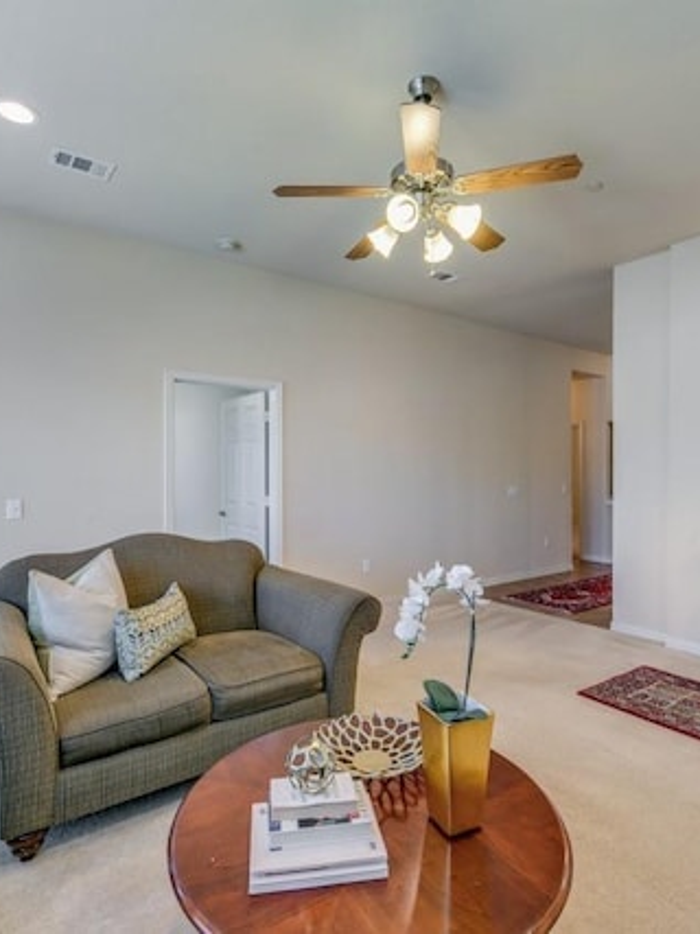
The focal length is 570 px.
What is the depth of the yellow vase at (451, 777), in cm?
135.9
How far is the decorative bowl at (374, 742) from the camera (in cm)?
177.1
